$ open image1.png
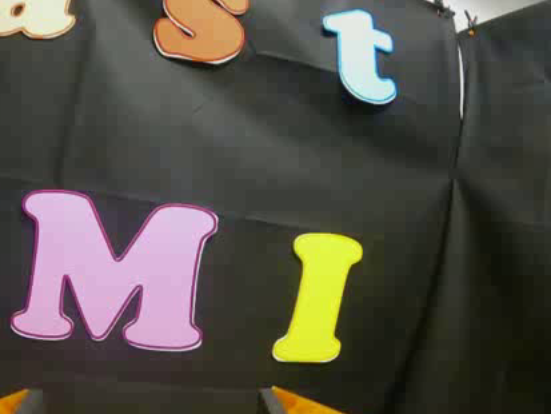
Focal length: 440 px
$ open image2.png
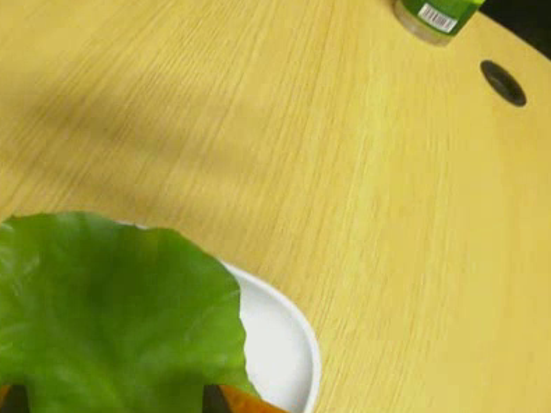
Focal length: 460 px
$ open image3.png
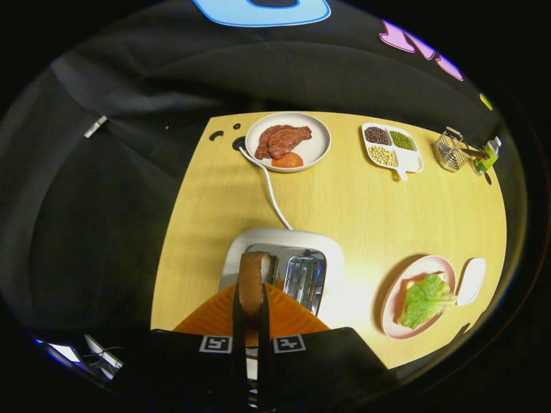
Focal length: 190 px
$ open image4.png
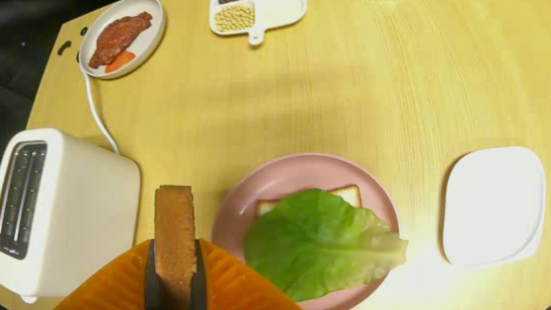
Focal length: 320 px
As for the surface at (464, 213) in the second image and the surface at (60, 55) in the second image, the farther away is the surface at (464, 213) in the second image.
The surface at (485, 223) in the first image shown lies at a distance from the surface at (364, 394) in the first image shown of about 21.5 inches.
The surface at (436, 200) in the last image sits 13.2 inches from the camera.
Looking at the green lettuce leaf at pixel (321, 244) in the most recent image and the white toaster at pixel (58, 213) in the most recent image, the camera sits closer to the white toaster.
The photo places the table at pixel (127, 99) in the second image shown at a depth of 9.4 inches.
